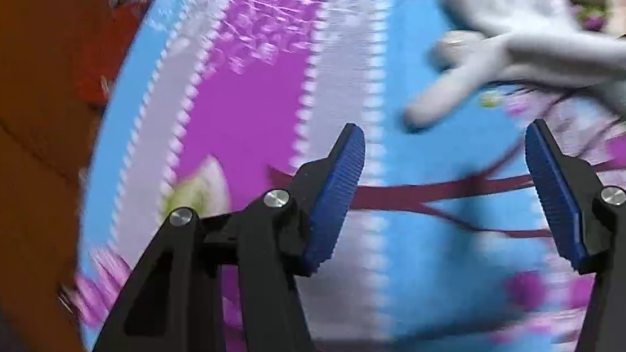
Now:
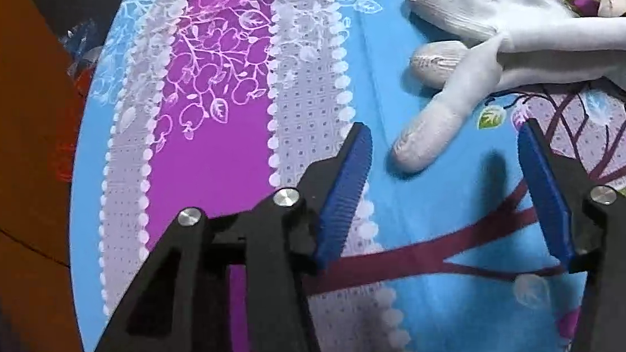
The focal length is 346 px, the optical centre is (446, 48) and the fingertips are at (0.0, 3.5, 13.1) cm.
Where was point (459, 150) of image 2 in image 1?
[460, 119]
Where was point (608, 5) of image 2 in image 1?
[609, 27]
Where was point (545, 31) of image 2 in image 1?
[547, 38]
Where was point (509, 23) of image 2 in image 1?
[519, 26]
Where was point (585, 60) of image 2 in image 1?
[579, 69]
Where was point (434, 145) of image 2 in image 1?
[439, 111]
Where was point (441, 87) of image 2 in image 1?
[454, 67]
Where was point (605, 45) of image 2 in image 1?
[598, 59]
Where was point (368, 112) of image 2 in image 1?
[395, 76]
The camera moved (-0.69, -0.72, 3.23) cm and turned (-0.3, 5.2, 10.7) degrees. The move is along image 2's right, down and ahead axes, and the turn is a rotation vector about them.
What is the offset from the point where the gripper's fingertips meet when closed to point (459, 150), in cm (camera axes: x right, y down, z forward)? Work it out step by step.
Same point in image 1: (460, 119)
Lens distortion: small
Without the rotation = (460, 119) rotated by (0.3, -5.2, -10.7) degrees = (442, 116)
Disparity in y = 116 − 150 = -34 px
Pixels from centre = 116 − 48 = 68 px
Depth = (focal length × move down − pixels from centre × move ahead) ÷ disparity = (346 × (-0.72) − 68 × 3.23) ÷ (-34) = (-249.12 − 219.64) ÷ (-34) = -468.76 ÷ (-34) = 13.8 cm
Right of the camera ≈ 0.6 cm
Down from the camera ≈ 4.2 cm
From the fingertips = (right, down, depth) − fingertips = (0.6, 4.2, 13.8) − (0.0, 3.5, 13.1) = (0.6, 0.7, 0.7) cm
Is that point where the fingertips would close? maybe
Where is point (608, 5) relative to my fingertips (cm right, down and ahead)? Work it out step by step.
Same point in image 1: (609, 27)
Lens distortion: noticeable, but triangulation still works here
Without the rotation = (609, 27) rotated by (0.3, -5.2, -10.7) degrees = (566, 0)
Disparity in x = 566 − 608 = -42 px
Pixels from centre = 566 − 446 = 120 px
Depth = (focal length × move right − pixels from centre × move ahead) ÷ disparity = (346 × (-0.69) − 120 × 3.23) ÷ (-42) = (-238.74 − 387.6) ÷ (-42) = -626.34 ÷ (-42) = 14.9 cm
Right of the camera ≈ 7.6 cm
Down from the camera ≈ -2.0 cm
From the fingertips = (right, down, depth) − fingertips = (7.6, -2.0, 14.9) − (0.0, 3.5, 13.1) = (7.6, -5.5, 1.8) cm
Is that point where the fingertips would close? no
